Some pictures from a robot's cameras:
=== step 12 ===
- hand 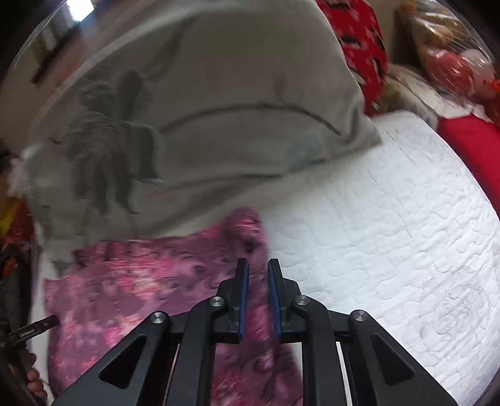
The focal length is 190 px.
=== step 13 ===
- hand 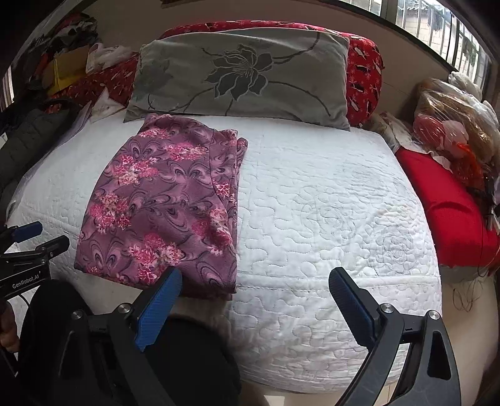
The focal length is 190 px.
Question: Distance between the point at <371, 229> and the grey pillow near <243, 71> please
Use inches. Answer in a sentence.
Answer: In the real scene, the point at <371, 229> and the grey pillow near <243, 71> are separated by 17.7in, point to point.

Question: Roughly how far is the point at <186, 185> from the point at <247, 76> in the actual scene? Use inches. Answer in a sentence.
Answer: The straight-line distance between the point at <186, 185> and the point at <247, 76> is 13.8in.

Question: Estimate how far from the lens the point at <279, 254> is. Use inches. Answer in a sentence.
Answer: The estimated depth of the point at <279, 254> from the camera is 8.8in.

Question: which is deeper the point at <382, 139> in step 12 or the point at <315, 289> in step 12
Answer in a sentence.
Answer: As for the point at <382, 139> in step 12 and the point at <315, 289> in step 12, the farther away is the point at <382, 139> in step 12.

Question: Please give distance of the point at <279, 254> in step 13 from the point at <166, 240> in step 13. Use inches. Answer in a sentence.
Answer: In the real scene, the point at <279, 254> in step 13 and the point at <166, 240> in step 13 are separated by 5.2in, point to point.

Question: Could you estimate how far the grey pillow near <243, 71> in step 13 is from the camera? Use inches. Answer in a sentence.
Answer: Measured from the camera, the grey pillow near <243, 71> in step 13 is 15.2in away.

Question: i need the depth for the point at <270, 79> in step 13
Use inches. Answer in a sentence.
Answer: The point at <270, 79> in step 13 sits 15.4in from the camera.

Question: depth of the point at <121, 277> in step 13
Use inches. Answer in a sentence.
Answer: The depth of the point at <121, 277> in step 13 is 6.7in.

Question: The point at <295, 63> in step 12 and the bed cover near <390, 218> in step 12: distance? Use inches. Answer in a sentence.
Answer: The real-world distance between the point at <295, 63> in step 12 and the bed cover near <390, 218> in step 12 is approximately 6.4in.

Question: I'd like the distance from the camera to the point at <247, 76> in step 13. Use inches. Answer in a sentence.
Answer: The distance between the lens and the point at <247, 76> in step 13 is 15.4in.

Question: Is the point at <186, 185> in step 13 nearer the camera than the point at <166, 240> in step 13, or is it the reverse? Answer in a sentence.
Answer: Of the point at <186, 185> in step 13 and the point at <166, 240> in step 13, the camera is closer to the point at <166, 240> in step 13.

